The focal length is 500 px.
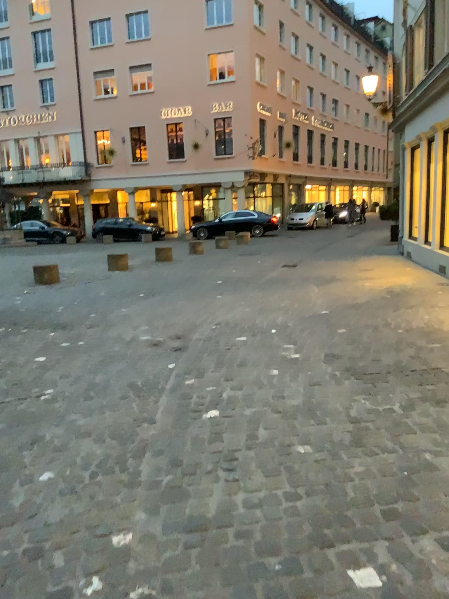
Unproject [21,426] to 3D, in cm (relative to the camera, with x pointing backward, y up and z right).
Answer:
(-323, -87, -132)

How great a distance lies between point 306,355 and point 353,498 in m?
2.23

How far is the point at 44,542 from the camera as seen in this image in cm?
204

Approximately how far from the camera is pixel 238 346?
4.84m

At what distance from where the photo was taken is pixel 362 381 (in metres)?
3.71

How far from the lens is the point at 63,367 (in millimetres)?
4418

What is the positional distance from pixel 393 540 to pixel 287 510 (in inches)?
17.6

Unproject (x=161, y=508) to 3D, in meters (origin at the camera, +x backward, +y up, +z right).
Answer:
(-2.24, -0.97, -0.28)

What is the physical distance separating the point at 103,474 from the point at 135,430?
1.74ft

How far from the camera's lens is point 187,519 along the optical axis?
214 cm

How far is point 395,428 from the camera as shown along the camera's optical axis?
2906 mm

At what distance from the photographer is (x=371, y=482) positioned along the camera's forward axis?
92.7 inches

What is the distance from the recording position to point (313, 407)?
3.27 metres

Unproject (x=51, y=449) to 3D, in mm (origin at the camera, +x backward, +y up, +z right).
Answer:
(-2875, -906, -998)

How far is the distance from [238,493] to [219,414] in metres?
0.95

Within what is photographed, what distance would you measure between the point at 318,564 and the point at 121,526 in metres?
0.84

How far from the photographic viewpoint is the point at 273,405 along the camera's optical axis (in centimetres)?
336
